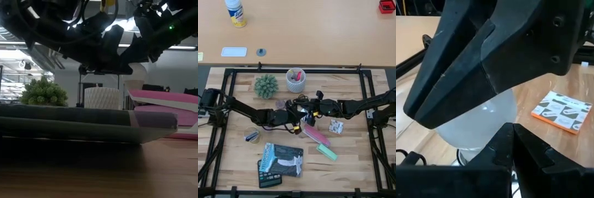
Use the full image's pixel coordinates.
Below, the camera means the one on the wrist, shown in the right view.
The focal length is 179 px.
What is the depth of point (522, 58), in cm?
8.7
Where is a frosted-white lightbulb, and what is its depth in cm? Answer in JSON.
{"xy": [477, 124], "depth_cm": 11.0}
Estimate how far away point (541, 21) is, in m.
0.076
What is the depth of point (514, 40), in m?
0.075
